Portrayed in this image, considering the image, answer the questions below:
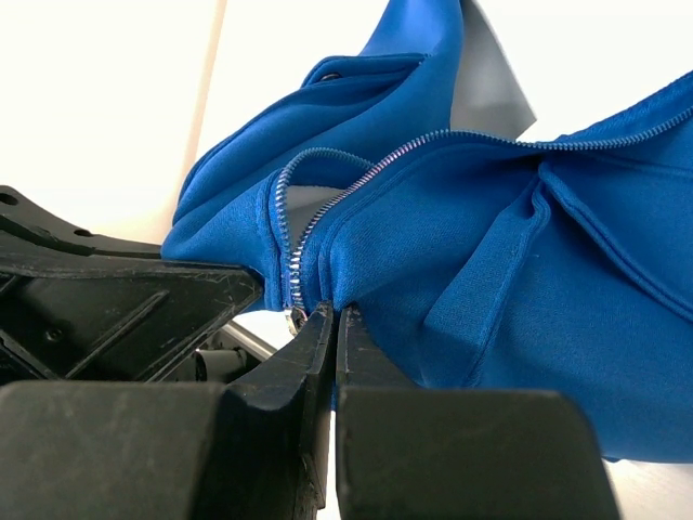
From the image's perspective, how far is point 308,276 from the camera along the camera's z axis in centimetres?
15.1

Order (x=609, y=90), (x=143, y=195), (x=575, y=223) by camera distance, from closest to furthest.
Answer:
(x=575, y=223) < (x=609, y=90) < (x=143, y=195)

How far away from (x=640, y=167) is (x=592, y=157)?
25 millimetres

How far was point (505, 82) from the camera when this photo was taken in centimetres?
33.3

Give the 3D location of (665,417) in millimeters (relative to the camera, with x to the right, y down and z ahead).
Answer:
(136, 71, 185)

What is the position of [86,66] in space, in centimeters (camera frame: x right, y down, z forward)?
(-39.9, -28.1, 62.0)

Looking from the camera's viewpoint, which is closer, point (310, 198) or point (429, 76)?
point (310, 198)

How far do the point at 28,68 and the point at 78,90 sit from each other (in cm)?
6.0

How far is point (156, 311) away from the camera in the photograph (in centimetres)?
16.8

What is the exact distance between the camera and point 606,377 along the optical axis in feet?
0.612

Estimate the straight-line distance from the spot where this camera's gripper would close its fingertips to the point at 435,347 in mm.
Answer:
40

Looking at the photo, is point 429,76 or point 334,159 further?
point 429,76

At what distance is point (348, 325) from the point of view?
11.5 centimetres

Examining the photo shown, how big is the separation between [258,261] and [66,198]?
2.057ft

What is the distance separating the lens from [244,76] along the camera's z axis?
645 mm

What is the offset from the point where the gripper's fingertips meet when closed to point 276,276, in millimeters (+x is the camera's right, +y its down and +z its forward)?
(-25, -11, 16)

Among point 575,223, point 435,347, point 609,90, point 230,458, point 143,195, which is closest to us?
point 230,458

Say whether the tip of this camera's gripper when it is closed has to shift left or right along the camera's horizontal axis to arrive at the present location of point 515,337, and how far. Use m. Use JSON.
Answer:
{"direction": "right", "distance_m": 0.074}

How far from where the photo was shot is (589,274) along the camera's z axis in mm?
210

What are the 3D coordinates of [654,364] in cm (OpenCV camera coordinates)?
(13.5, 4.9, 19.1)

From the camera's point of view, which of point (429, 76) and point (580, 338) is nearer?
point (580, 338)

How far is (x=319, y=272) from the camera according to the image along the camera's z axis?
151 mm

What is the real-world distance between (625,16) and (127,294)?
0.343 metres

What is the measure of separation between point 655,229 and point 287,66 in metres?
0.488

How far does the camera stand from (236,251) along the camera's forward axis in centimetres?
17.0

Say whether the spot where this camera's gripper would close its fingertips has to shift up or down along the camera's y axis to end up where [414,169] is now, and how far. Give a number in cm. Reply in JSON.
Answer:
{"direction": "up", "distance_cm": 5.7}

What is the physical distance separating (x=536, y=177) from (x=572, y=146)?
23 mm
